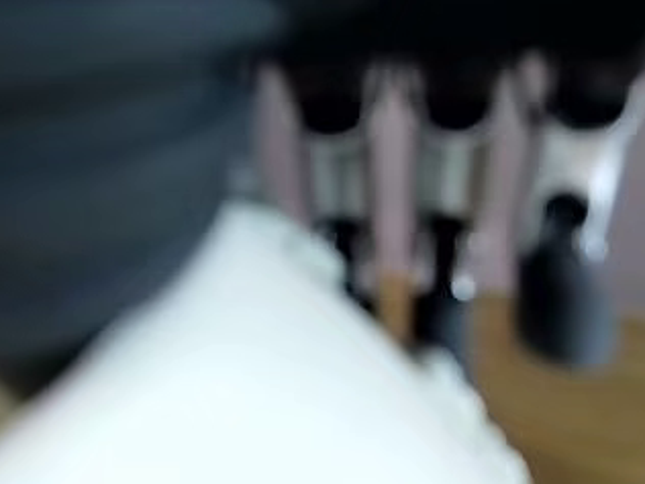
How far into the scene is the point at (209,237), counting from the camera?
The point at (209,237) lies at roughly 7.8 cm from the camera.
dist the point at (209,237) to the point at (296,23)?
Straight-line distance, the point at (209,237) to the point at (296,23): 2.7 cm.
Camera distance of the point at (211,254)?
The picture puts the point at (211,254) at a depth of 8.4 cm.
